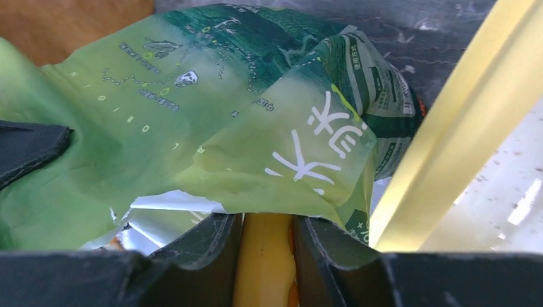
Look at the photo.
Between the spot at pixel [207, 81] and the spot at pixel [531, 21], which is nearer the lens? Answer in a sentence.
For the spot at pixel [531, 21] versus the spot at pixel [207, 81], closer to the camera is the spot at pixel [531, 21].

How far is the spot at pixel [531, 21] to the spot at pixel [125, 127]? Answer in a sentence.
Between the spot at pixel [531, 21] and the spot at pixel [125, 127], the distance is 15.8 centimetres.

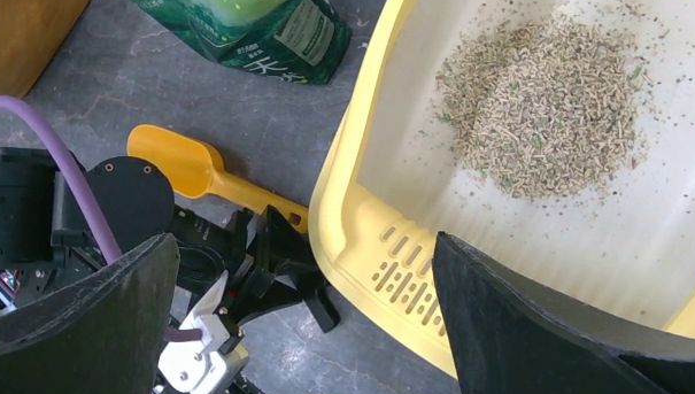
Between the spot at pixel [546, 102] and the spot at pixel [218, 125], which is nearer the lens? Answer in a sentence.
For the spot at pixel [218, 125] versus the spot at pixel [546, 102], closer to the camera is the spot at pixel [546, 102].

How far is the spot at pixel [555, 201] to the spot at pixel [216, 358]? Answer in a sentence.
Between the spot at pixel [555, 201] and the spot at pixel [216, 358], the distance is 28.4 centimetres.

